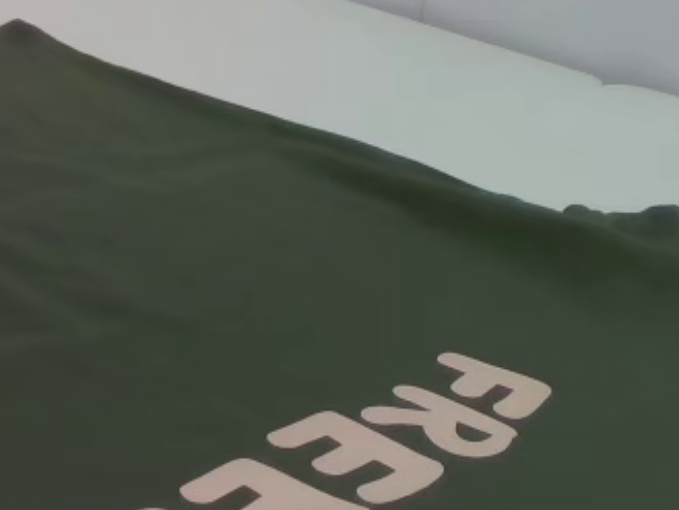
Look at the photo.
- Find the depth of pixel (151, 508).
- 363 mm
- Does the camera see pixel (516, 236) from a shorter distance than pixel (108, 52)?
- Yes
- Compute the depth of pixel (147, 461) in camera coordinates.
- 386 mm
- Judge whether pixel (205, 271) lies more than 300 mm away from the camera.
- Yes
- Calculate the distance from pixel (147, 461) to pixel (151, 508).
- 26 mm
